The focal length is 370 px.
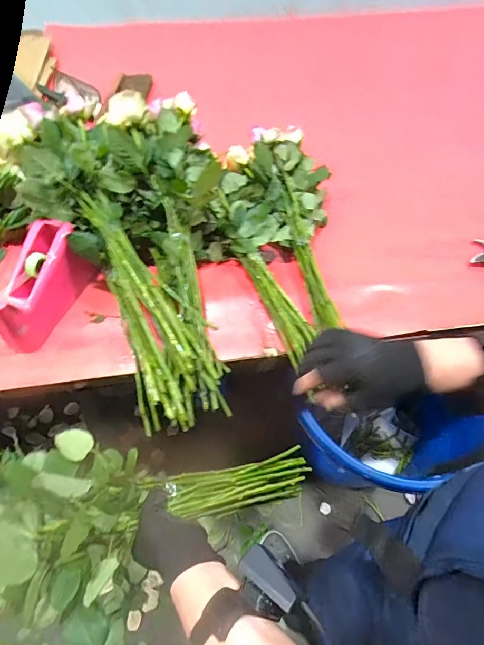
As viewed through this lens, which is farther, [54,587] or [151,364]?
[151,364]

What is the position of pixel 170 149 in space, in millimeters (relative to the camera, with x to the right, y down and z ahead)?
(-118, -286, 605)

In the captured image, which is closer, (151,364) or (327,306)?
(151,364)

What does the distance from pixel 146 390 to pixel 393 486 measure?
523 millimetres

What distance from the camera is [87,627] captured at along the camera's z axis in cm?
39.1

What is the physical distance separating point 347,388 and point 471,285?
448 millimetres

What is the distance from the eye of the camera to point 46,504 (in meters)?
0.435

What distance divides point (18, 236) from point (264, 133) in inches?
20.78

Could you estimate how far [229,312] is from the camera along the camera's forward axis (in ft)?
2.175

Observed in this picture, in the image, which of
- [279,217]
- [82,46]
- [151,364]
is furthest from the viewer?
[82,46]

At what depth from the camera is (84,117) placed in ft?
2.016

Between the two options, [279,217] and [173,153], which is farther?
[279,217]

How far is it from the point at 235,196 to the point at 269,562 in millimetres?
594

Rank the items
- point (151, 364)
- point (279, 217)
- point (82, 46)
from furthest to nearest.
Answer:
point (82, 46) > point (279, 217) > point (151, 364)

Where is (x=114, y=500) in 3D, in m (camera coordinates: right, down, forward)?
(-0.163, 0.228, 0.467)

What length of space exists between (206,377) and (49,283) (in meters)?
0.295

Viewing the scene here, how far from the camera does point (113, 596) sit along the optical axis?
41.55 inches

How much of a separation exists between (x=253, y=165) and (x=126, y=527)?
66.4 centimetres

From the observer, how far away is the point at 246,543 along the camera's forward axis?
44.13 inches

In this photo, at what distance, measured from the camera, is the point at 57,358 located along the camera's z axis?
1.970ft

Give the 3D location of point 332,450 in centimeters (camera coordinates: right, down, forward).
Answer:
(19.0, 26.8, 76.4)

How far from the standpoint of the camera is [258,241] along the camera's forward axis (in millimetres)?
656

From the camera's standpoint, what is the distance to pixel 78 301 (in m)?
0.638
